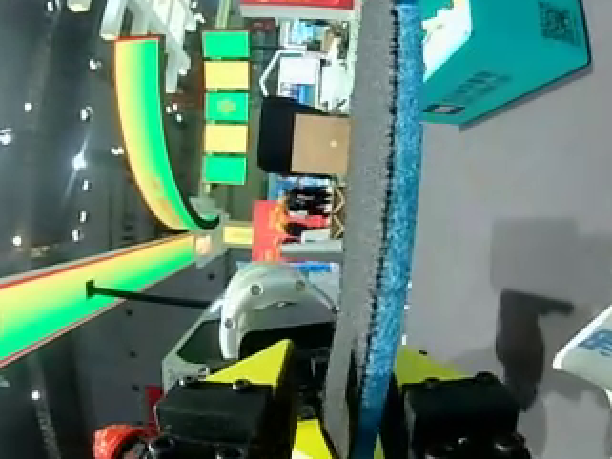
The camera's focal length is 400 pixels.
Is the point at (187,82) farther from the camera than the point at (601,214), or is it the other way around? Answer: The point at (187,82)
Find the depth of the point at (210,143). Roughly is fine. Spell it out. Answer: Seven hundred forty-six centimetres
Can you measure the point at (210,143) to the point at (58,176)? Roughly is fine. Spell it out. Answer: Two hundred ninety-seven centimetres
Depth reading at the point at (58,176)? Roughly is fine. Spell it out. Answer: Five hundred seventy-four centimetres
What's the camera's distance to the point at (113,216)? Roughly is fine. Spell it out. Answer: Seven hundred thirty-seven centimetres
